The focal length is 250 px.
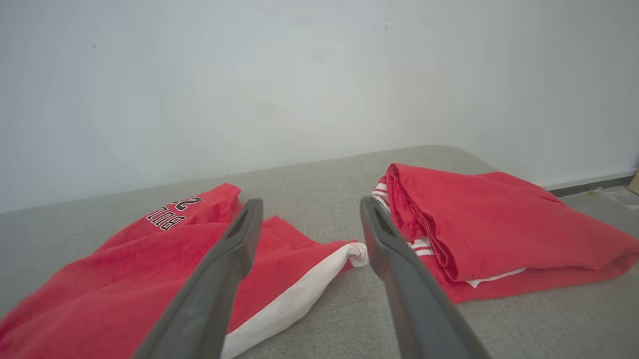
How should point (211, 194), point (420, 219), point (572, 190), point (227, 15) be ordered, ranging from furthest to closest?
point (572, 190) > point (227, 15) > point (211, 194) > point (420, 219)

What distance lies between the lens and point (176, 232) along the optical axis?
0.760 ft

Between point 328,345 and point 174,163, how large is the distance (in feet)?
1.859

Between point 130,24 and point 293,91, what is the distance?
322 mm

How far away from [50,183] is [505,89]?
1.130 metres

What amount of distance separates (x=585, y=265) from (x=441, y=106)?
47.5cm

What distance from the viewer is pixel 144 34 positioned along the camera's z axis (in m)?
0.445

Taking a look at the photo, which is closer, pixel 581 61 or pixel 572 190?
pixel 581 61

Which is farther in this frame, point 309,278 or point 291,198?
point 291,198

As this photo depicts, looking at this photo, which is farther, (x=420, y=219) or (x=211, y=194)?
(x=211, y=194)

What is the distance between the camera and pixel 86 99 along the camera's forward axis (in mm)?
487

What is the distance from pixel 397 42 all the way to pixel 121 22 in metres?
0.535

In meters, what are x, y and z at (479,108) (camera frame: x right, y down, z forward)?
(0.392, -0.222, 0.595)

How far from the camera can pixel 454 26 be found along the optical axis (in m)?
0.497

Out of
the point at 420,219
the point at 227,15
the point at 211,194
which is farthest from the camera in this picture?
the point at 227,15

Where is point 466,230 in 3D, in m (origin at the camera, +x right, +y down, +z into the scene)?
(0.136, 0.031, 0.226)

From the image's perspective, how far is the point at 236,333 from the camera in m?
0.176

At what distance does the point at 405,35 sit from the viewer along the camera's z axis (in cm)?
49.6

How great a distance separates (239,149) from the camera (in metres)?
0.581

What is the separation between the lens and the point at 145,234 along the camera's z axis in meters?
0.259

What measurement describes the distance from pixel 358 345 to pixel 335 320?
26 millimetres

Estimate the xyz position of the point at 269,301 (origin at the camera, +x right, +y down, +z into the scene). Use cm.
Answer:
(-3.8, 7.8, 18.3)

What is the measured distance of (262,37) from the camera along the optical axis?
0.472 m
